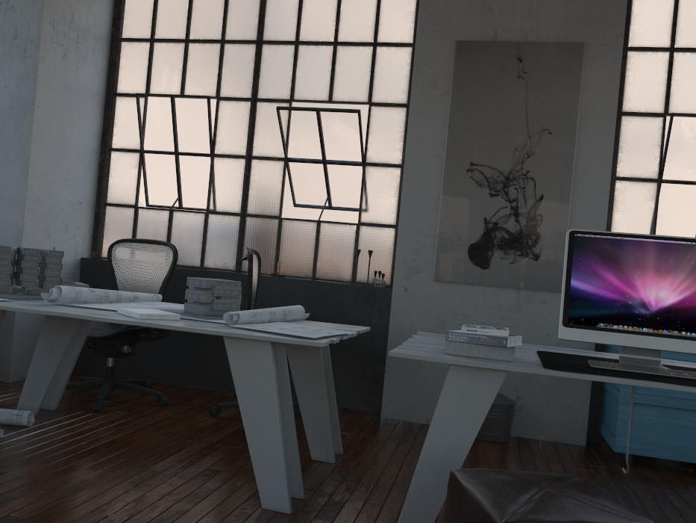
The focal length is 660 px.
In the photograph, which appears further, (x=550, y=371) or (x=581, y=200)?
(x=581, y=200)

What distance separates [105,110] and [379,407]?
324cm

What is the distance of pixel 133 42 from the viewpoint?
17.8 ft

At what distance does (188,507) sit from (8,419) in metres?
1.47

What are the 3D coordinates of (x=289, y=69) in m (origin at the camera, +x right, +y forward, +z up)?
(-0.46, 5.13, 1.48)

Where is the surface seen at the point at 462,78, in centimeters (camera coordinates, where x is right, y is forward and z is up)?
(78, 452, 124)

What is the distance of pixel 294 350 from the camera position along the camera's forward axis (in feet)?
11.3

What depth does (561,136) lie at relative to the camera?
4.37 meters

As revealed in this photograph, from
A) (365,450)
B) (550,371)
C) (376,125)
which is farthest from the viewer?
(376,125)

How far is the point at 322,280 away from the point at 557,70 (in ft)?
7.18

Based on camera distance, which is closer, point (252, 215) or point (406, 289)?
point (406, 289)

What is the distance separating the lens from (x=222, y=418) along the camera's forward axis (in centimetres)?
413

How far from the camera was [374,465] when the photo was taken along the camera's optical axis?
134 inches

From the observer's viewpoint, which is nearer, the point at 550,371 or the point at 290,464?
the point at 550,371

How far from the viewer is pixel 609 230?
15.0 feet

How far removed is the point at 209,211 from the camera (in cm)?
522

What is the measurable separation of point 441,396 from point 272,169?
3042 mm

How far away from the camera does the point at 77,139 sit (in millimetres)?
5105

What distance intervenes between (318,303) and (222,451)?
167 cm

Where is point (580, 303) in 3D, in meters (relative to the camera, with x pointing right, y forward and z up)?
(0.98, 2.77, -0.18)

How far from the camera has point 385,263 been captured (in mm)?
4922

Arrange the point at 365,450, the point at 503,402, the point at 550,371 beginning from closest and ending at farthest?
the point at 550,371, the point at 365,450, the point at 503,402

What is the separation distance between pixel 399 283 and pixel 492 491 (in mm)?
2776
